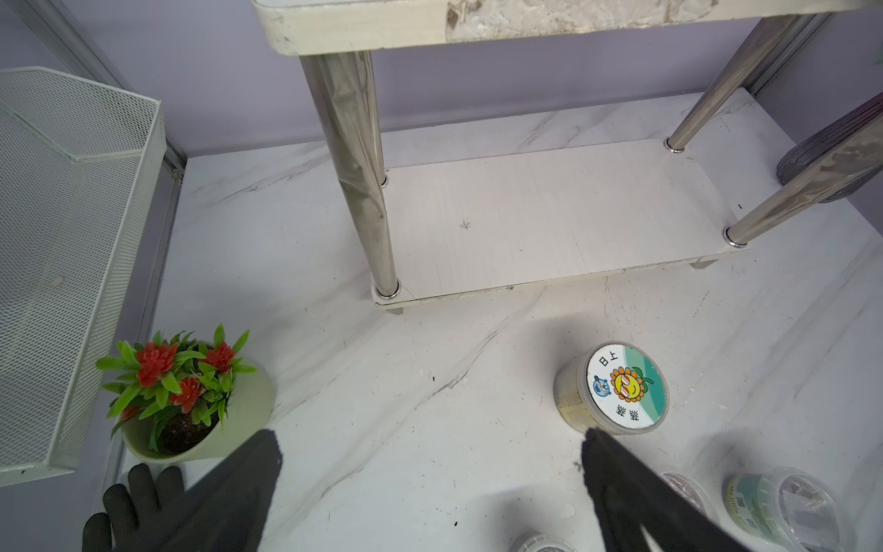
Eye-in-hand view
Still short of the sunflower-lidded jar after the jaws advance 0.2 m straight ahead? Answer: nope
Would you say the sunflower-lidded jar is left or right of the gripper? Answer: right
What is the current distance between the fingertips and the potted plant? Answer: 0.275 m
